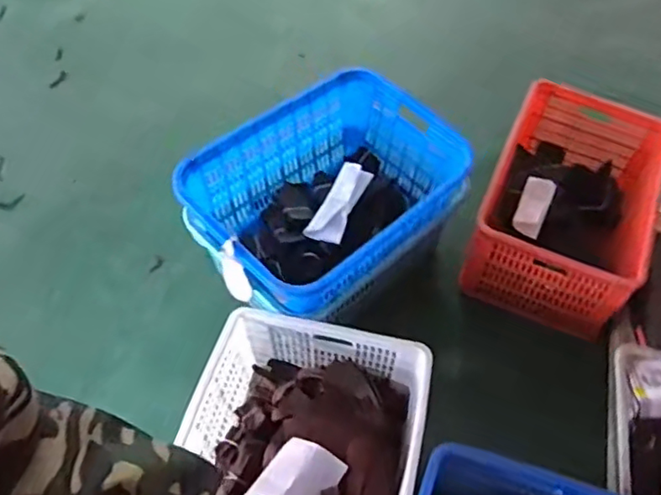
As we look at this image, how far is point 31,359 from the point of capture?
1529 millimetres

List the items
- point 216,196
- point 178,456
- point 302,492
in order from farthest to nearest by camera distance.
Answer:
point 216,196
point 302,492
point 178,456

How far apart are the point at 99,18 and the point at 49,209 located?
81.5cm

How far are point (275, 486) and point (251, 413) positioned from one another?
20.7 cm

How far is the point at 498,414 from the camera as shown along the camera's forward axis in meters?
1.496

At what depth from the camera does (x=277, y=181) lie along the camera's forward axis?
150.9cm

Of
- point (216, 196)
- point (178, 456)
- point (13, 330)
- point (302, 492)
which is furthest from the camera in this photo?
point (13, 330)

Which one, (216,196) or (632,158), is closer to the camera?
(216,196)

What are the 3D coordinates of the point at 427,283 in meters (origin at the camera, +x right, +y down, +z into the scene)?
(0.275, 0.101, 1.638)

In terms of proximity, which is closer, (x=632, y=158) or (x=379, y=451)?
(x=379, y=451)

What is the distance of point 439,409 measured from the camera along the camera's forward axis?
1601mm

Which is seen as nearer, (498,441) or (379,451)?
(379,451)

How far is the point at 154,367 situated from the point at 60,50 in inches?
46.69

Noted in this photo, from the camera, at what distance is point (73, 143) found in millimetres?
1808

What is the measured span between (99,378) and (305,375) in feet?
1.755

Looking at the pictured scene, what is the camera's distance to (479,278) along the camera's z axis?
5.055ft

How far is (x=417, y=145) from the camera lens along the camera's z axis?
1.477m

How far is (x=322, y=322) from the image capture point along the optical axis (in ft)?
4.258

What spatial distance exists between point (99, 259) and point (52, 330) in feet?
0.672

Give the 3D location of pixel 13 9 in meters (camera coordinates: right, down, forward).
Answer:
(-1.045, -0.794, 2.172)

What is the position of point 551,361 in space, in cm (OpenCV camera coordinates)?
(56.0, 28.8, 143.0)

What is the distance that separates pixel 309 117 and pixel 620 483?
3.529 ft

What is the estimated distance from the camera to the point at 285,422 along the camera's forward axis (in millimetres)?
1276
